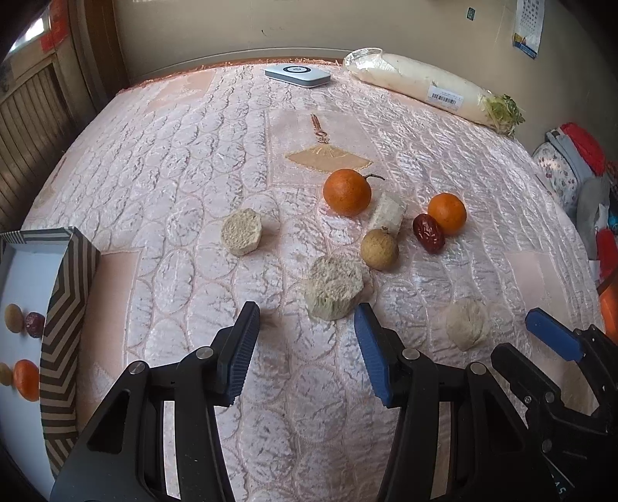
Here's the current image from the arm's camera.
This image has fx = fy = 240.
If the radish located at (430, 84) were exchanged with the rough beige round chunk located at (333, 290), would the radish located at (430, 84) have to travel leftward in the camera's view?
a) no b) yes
b

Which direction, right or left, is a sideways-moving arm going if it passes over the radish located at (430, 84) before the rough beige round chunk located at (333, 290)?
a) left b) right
a

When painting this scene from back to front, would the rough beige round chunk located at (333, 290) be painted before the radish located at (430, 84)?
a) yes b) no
b

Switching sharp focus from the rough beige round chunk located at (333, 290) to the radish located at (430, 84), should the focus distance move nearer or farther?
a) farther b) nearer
a

